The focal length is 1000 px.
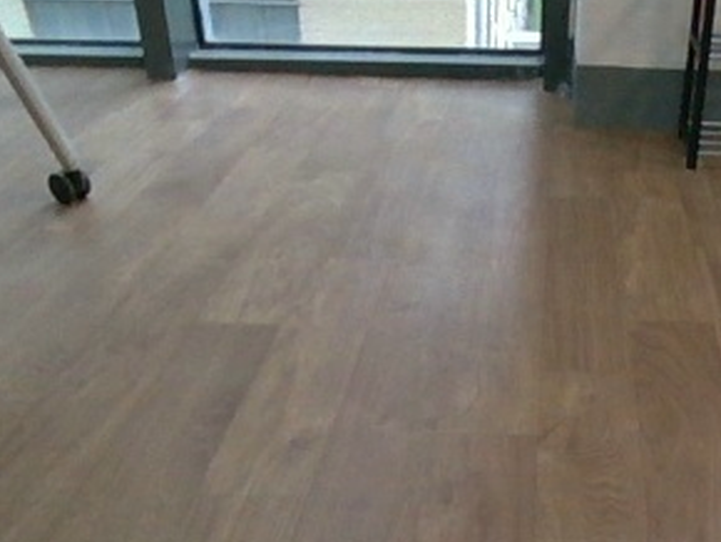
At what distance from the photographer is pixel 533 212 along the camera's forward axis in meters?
1.561

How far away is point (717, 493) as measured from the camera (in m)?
0.869

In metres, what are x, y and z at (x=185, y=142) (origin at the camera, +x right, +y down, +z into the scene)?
(-0.322, -0.235, 2.006)

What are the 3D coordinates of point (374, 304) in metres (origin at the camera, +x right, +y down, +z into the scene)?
(0.019, 0.044, 1.295)

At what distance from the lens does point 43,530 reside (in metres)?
0.909

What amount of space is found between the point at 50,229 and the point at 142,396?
572 millimetres

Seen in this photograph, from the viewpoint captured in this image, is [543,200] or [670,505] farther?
[543,200]

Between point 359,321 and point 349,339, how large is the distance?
1.83 inches

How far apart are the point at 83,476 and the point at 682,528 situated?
568 millimetres

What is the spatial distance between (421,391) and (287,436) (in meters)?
0.158

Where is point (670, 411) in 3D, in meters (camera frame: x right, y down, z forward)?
(0.324, 0.145, 1.005)

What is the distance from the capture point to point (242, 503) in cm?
92.3

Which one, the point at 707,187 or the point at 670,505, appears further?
the point at 707,187

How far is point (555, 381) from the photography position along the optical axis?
1.079 meters

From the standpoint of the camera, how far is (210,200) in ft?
5.548

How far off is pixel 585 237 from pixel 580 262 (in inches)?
3.75

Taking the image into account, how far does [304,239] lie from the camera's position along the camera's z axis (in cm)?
150.8

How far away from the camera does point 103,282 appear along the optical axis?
142.0 cm

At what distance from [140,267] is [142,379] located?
328mm

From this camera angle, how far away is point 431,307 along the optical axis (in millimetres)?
1276
